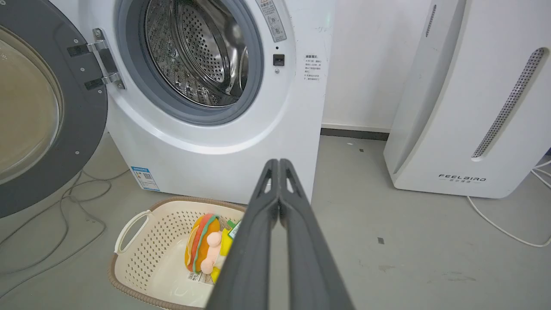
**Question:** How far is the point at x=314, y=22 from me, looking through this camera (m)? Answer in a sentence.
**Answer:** Measured from the camera, the point at x=314, y=22 is 0.357 m away.

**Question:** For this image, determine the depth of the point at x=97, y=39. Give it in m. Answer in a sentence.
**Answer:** The point at x=97, y=39 is at a depth of 0.469 m.

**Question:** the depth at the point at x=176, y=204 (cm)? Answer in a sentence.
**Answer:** The distance from the camera to the point at x=176, y=204 is 57.3 cm.

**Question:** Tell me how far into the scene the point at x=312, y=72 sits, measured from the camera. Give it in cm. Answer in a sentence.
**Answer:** The z-distance from the camera to the point at x=312, y=72 is 40.4 cm.

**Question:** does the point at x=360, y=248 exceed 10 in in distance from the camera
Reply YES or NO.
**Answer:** YES.

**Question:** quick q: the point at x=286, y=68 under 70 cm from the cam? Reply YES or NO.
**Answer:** YES.

